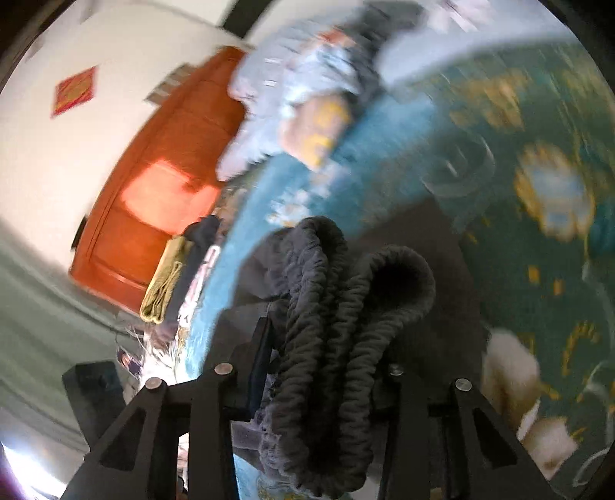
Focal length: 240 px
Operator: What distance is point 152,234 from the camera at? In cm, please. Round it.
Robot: ~96 cm
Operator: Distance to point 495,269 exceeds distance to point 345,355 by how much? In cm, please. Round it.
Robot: ~3 cm
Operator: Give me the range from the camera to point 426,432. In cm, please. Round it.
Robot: ~5 cm
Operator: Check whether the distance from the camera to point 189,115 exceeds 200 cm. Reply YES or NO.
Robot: NO
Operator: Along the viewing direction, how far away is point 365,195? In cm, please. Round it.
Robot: ~27 cm
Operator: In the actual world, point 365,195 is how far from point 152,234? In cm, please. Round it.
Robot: ~107 cm
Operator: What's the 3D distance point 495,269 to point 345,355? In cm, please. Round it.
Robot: ~12 cm
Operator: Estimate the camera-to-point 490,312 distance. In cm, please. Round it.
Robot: ~12 cm
